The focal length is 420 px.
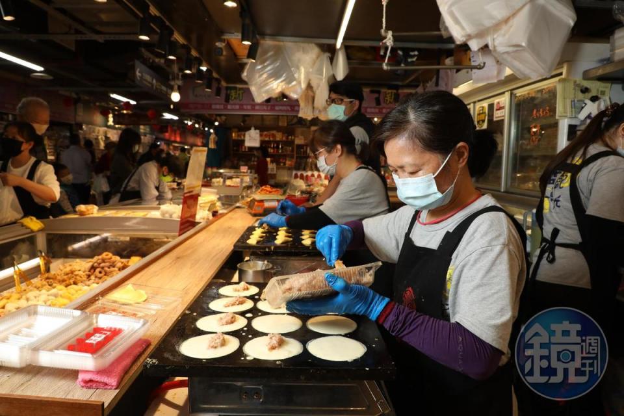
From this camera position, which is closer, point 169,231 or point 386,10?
point 169,231

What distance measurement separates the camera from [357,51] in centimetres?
566

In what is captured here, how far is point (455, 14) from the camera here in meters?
2.56

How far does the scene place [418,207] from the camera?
5.11 feet

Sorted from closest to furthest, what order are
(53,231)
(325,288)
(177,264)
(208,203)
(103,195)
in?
(325,288), (177,264), (53,231), (208,203), (103,195)

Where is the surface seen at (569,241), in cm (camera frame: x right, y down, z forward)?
(169, 22, 272)

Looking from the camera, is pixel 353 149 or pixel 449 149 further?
pixel 353 149

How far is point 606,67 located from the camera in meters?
3.28

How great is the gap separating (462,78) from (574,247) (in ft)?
11.6

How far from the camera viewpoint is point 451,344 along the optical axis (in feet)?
4.15

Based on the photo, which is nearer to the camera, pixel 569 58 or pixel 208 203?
pixel 569 58

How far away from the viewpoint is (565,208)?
275cm

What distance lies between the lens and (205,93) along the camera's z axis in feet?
28.4

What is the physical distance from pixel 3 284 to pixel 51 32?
5.02 m

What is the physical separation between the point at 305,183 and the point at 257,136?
1.78 meters

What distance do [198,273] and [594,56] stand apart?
400 centimetres

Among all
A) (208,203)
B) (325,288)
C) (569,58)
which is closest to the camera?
(325,288)

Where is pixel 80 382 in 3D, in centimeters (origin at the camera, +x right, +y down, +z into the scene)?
(-63, 48, 113)

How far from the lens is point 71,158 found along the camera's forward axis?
9289 millimetres

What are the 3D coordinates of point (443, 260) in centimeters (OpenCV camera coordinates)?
(46, 18, 145)

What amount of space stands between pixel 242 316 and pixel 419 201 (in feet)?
2.71

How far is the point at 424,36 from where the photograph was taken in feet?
15.8

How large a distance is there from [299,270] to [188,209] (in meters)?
1.17
